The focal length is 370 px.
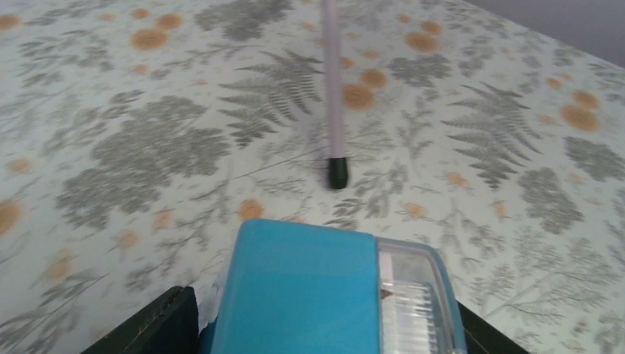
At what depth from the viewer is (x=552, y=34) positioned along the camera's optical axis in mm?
534

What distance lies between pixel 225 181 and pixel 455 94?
0.271 metres

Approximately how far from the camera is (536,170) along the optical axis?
35.6 cm

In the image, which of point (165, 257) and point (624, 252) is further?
point (624, 252)

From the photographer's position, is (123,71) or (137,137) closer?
(137,137)

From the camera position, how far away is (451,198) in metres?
0.323

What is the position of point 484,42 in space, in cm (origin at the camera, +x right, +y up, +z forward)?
(22.3, 17.5, 48.0)

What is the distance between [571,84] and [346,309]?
0.500 metres

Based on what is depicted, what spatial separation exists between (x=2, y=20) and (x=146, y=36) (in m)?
0.159

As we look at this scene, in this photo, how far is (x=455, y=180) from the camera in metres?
0.335

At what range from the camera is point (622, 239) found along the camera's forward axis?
1.051 ft

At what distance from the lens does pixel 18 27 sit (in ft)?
1.264

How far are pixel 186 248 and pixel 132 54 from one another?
0.789ft

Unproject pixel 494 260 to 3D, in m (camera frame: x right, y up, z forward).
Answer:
(0.143, -0.066, 0.292)

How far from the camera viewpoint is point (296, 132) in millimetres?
346

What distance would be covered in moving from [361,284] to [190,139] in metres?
0.277

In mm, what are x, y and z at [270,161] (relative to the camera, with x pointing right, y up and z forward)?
(-37, 13, 321)

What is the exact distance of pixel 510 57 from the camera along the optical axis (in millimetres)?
466

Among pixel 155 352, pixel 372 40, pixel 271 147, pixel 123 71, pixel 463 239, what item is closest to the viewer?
pixel 155 352

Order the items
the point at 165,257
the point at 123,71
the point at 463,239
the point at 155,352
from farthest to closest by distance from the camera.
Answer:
the point at 123,71
the point at 463,239
the point at 165,257
the point at 155,352

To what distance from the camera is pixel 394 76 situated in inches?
16.32

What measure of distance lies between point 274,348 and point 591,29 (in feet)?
2.083
